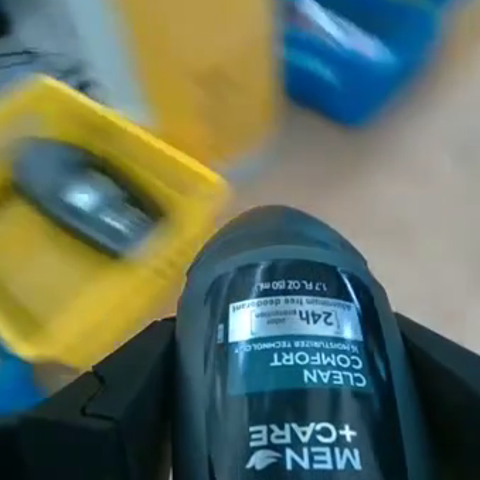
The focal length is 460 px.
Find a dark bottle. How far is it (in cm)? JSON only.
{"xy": [288, 358], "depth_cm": 7.2}
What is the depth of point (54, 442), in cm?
4.6
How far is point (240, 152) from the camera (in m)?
0.26
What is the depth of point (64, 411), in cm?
6.3
